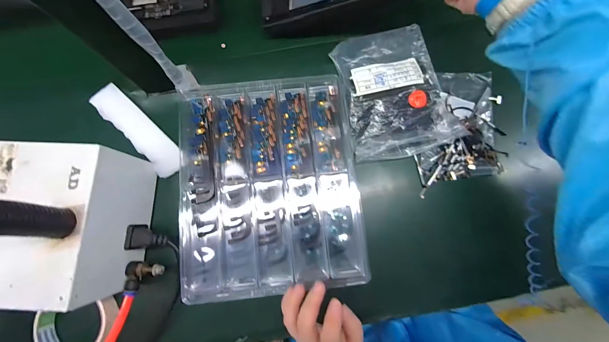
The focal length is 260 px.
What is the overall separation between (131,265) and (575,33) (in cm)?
48.9

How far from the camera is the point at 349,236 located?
0.322 metres

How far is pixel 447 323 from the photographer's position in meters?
0.322

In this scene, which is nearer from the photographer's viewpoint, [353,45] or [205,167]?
[205,167]

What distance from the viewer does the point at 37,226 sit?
8.45 inches

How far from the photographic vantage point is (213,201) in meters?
0.323

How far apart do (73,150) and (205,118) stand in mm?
138

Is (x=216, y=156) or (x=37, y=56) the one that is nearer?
(x=216, y=156)

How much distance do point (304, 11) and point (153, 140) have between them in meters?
0.279

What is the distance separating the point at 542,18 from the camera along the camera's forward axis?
0.227 m

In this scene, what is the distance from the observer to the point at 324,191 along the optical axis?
1.076ft

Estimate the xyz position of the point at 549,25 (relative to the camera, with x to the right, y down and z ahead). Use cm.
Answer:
(21.1, -12.6, 22.3)

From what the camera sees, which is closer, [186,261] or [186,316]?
[186,261]

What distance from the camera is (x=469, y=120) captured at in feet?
1.180

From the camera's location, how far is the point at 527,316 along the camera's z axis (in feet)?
3.353

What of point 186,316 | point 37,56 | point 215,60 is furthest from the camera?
point 37,56

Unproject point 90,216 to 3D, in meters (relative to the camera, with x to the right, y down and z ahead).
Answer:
(-0.209, 0.045, 0.252)

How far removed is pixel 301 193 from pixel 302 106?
0.120 meters

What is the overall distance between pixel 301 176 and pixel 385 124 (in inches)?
5.38

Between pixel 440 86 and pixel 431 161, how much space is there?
0.365 feet

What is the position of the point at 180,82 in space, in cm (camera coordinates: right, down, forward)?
(-16.7, -12.0, 34.9)

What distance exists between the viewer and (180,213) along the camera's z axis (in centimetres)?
31.6

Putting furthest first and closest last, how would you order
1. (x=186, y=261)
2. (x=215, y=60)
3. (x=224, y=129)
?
(x=215, y=60), (x=224, y=129), (x=186, y=261)
